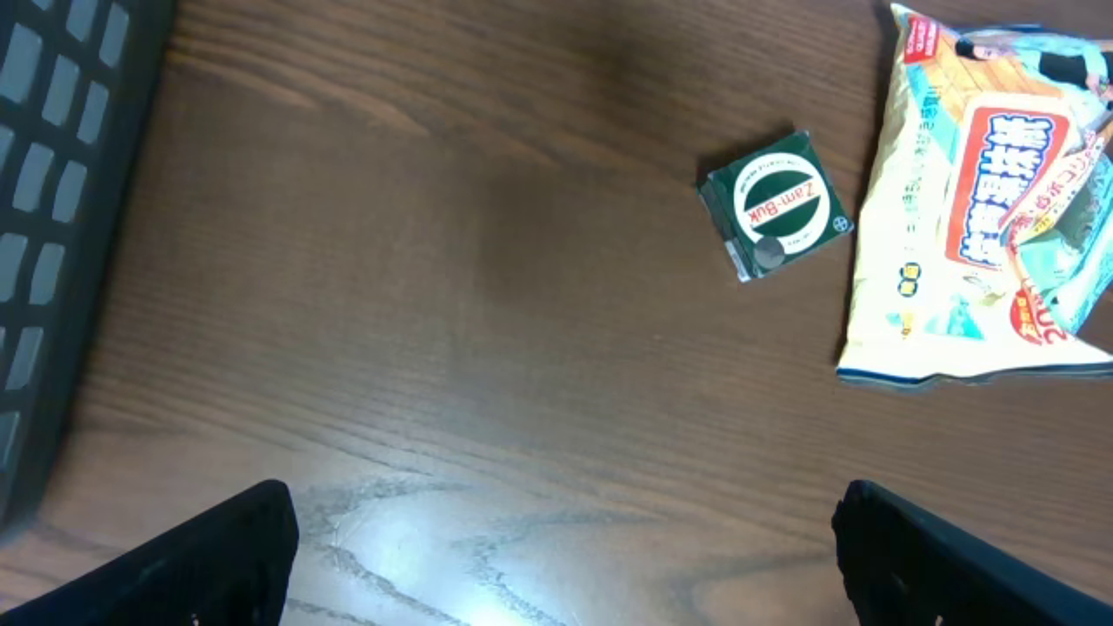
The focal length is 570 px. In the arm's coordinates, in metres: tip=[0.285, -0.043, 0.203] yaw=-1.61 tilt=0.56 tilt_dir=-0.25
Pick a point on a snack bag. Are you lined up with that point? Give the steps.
Snack bag: at (983, 272)
Where the gripper would land: (506, 412)
Error right in the image: about 0.248 m
Error up in the image: about 0.076 m
Image right, in the arm's axes = (cos(yaw), sin(yaw)) = (cos(-1.61), sin(-1.61)) = (-0.039, -0.999)
Image up, in the arm's axes = (-sin(yaw), cos(yaw)) = (0.999, -0.039)
Move = error right * image right + error up * image up = 0.248 * (-0.039, -0.999) + 0.076 * (0.999, -0.039) = (0.066, -0.251) m
New position = tip + move = (0.285, -0.043) + (0.066, -0.251) = (0.351, -0.294) m
Distance to move = sqrt(0.066^2 + (-0.251)^2) = 0.260 m
Lined up (within 0.02 m)? 0.260 >= 0.02, so no
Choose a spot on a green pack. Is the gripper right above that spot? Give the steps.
Green pack: at (771, 199)
Where the gripper would land: (506, 412)
Error right in the image: about 0.140 m
Error up in the image: about 0.116 m
Image right, in the arm's axes = (cos(yaw), sin(yaw)) = (cos(-1.61), sin(-1.61)) = (-0.039, -0.999)
Image up, in the arm's axes = (-sin(yaw), cos(yaw)) = (0.999, -0.039)
Move = error right * image right + error up * image up = 0.140 * (-0.039, -0.999) + 0.116 * (0.999, -0.039) = (0.110, -0.144) m
New position = tip + move = (0.285, -0.043) + (0.110, -0.144) = (0.395, -0.187) m
Distance to move = sqrt(0.110^2 + (-0.144)^2) = 0.181 m
Lined up (within 0.02 m)? 0.181 >= 0.02, so no
